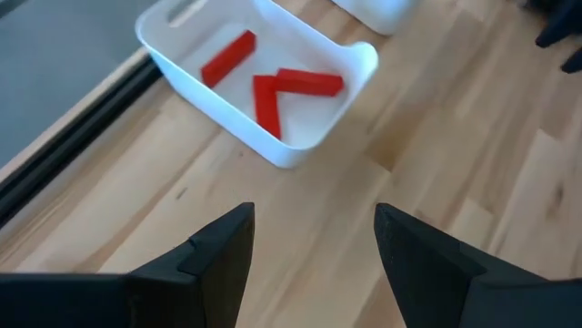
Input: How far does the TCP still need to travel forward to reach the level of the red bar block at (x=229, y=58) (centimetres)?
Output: 25.2 centimetres
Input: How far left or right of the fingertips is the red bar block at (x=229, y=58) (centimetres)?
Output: 8.2 centimetres left
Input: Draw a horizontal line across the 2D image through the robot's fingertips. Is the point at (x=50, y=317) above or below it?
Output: below
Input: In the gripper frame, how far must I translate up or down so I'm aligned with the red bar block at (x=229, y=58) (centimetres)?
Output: 5.7 centimetres up
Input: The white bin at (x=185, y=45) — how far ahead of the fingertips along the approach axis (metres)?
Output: 0.257 metres
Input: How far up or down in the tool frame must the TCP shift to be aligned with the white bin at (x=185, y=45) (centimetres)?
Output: 7.1 centimetres up
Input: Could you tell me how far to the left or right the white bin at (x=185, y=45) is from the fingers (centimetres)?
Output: 13.2 centimetres left
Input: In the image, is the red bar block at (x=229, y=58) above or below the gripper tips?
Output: above
